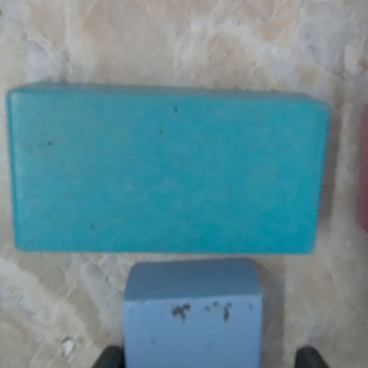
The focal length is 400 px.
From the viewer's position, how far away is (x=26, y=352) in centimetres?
10.7

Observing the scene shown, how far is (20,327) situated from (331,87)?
9.1cm

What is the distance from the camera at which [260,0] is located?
81 millimetres

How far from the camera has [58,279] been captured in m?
0.10

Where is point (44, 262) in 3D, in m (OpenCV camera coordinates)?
(-0.032, 0.017, 0.100)

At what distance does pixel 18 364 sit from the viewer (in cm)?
10.8

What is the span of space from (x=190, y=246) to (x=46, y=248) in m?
0.03

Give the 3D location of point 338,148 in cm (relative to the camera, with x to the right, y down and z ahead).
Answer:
(3.7, -0.8, 9.2)

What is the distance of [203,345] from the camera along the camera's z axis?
88 millimetres

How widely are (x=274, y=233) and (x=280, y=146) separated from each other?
0.055 ft

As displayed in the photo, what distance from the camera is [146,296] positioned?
0.283 ft

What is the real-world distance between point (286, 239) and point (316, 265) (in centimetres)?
2.5

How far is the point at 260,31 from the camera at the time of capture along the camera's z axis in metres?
0.08

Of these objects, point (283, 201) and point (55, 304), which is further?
point (55, 304)

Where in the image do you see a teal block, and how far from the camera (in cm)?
[166,168], 7.7 cm

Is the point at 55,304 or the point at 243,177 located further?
the point at 55,304

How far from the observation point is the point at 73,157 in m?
0.08
